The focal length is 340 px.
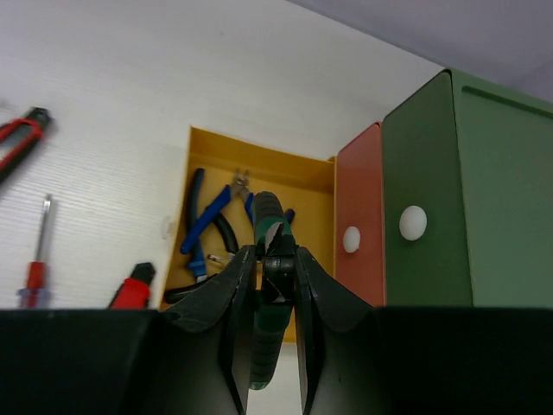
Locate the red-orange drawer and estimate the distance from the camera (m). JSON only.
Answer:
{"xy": [359, 199], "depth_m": 0.283}

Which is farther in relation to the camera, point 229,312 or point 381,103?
point 381,103

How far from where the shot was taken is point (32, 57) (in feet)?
1.091

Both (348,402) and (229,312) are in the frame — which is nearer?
(348,402)

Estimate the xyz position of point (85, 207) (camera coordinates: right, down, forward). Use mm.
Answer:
(-176, 1, 317)

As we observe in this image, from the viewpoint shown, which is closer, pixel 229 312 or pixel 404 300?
pixel 229 312

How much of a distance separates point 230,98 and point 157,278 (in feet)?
0.708

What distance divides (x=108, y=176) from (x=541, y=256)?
1.144 ft

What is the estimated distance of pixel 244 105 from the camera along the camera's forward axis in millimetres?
400

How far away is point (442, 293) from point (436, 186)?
0.062m

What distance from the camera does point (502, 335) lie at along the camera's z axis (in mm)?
31

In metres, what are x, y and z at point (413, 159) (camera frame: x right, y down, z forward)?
(0.093, -0.031, 0.225)

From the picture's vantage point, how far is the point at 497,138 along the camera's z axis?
0.206m

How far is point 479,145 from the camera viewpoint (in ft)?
0.652

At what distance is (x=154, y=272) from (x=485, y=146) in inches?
11.20

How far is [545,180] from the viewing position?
21.2 cm

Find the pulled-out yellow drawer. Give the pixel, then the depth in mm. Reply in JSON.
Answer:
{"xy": [289, 173], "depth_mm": 378}

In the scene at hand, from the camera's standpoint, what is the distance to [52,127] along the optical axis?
1.061ft

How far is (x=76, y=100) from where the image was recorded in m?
0.337

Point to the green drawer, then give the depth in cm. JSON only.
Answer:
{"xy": [423, 173], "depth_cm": 21.4}
